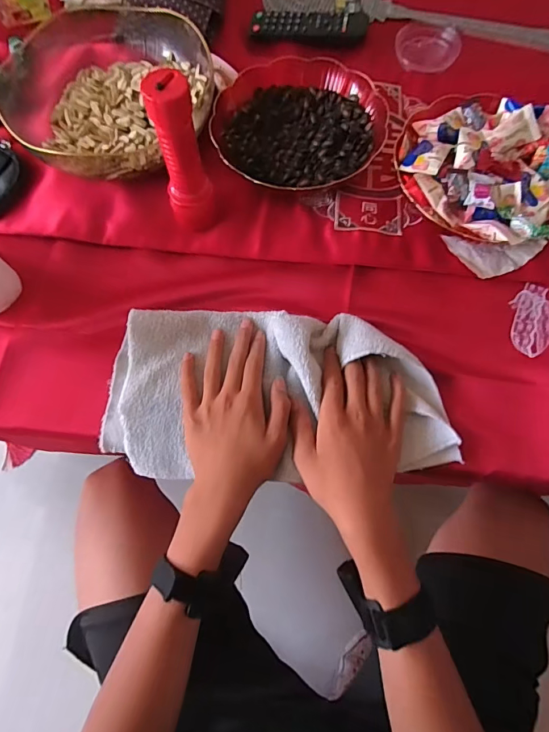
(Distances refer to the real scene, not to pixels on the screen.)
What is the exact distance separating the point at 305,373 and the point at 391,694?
0.269 meters

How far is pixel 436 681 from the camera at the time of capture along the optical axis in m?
0.309

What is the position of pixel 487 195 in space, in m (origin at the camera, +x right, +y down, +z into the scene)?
(0.212, -0.170, 0.414)

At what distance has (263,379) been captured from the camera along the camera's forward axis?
40.6cm

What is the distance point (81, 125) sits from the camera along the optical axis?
0.506m

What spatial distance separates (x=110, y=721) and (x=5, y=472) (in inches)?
25.33

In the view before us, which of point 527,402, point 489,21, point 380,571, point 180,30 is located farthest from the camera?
point 489,21

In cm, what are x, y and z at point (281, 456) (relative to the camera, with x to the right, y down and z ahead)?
(0.7, 8.4, 38.4)

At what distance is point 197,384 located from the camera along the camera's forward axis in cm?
41.2

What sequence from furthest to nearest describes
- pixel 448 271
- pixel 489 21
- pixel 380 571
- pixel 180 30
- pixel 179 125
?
pixel 489 21, pixel 180 30, pixel 448 271, pixel 179 125, pixel 380 571

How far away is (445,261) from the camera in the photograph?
45.5 centimetres

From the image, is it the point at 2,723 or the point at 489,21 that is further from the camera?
the point at 2,723

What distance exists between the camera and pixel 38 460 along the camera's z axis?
2.684 feet

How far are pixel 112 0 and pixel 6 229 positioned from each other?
38.5 cm

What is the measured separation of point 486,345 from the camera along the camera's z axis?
1.399 feet

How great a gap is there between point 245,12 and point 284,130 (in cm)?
22.4

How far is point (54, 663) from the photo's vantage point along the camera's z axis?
76.0 cm

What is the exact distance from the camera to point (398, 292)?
44.9 cm

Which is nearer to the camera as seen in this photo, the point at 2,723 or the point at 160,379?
the point at 160,379

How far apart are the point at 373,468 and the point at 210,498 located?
0.469 ft

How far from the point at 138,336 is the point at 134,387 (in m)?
0.051

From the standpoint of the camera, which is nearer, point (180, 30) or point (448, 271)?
point (448, 271)

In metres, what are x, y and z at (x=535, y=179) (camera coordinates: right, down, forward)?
(0.269, -0.192, 0.429)
